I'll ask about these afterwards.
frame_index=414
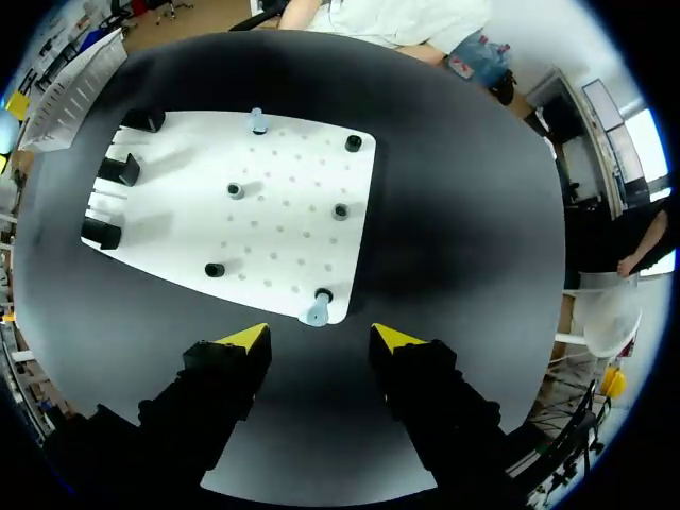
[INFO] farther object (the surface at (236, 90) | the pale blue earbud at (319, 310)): the surface at (236, 90)
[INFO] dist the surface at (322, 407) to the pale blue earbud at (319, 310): 4.0 in
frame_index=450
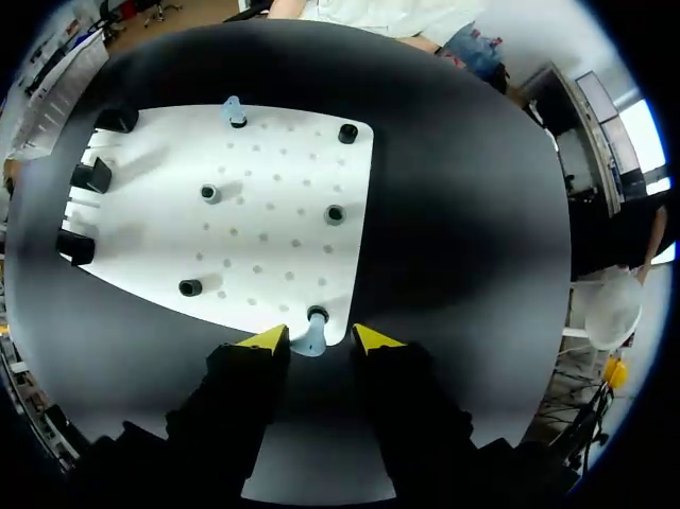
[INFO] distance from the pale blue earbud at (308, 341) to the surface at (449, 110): 9.7 in
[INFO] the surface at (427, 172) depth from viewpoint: 6.4 in
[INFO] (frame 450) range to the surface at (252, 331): 5.0 in
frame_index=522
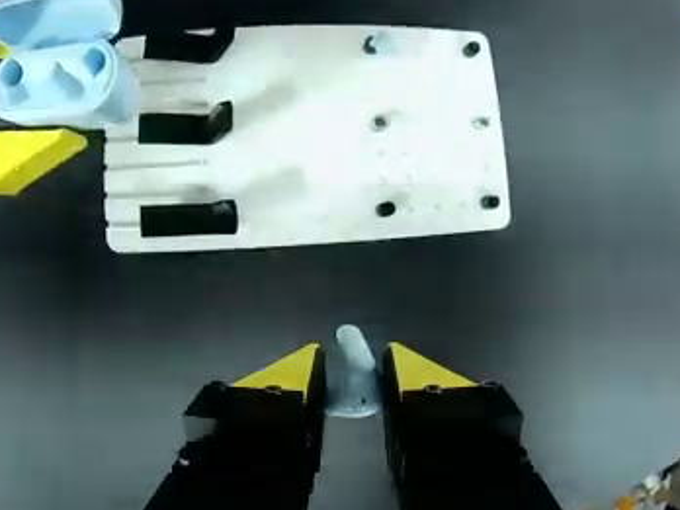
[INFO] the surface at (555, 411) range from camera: 12.6 in
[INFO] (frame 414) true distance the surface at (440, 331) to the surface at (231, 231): 7.6 in
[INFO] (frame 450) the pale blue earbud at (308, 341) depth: 3.6 in
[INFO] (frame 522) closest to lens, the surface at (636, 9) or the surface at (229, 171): the surface at (229, 171)
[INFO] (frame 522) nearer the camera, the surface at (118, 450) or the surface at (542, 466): the surface at (118, 450)
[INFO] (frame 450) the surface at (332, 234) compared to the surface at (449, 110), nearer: the surface at (332, 234)
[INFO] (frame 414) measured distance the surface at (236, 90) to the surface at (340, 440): 14.3 in
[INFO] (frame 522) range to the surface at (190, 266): 10.9 in
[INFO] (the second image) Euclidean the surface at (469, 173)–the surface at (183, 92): 11.2 in
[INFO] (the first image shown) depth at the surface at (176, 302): 6.0 in
